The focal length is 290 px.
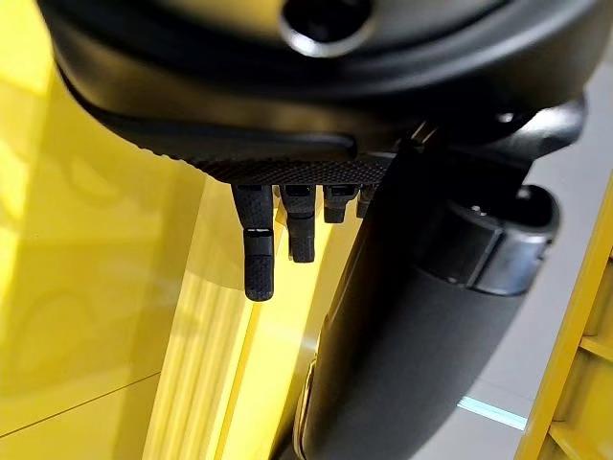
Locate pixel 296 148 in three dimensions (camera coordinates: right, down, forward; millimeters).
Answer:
(-5, -21, 65)

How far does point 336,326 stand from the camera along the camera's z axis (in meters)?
0.085

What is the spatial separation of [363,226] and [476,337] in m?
0.038

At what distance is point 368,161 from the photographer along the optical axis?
3.12 inches

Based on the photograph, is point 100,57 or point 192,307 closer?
point 100,57

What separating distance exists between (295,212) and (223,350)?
0.328ft

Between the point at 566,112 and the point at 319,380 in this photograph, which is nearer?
the point at 566,112

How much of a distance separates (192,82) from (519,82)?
5.6 centimetres

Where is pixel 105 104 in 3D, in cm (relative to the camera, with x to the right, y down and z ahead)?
(-4.4, -2.8, 5.9)

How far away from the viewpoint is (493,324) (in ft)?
0.222

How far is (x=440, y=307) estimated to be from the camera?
0.065 metres

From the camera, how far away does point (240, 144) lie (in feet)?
0.209

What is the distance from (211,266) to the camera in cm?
17.4

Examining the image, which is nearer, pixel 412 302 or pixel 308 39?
pixel 308 39

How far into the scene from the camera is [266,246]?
0.491ft

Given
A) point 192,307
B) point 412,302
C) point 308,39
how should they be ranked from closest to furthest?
1. point 308,39
2. point 412,302
3. point 192,307

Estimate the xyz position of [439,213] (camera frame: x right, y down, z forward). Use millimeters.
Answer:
(23, -6, 58)

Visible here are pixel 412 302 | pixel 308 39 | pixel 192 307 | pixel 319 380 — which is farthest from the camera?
pixel 192 307

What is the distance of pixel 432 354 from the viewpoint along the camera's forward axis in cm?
7.2

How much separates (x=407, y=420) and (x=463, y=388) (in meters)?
0.018

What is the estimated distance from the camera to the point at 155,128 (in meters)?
0.062

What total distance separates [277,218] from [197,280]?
6.1 centimetres
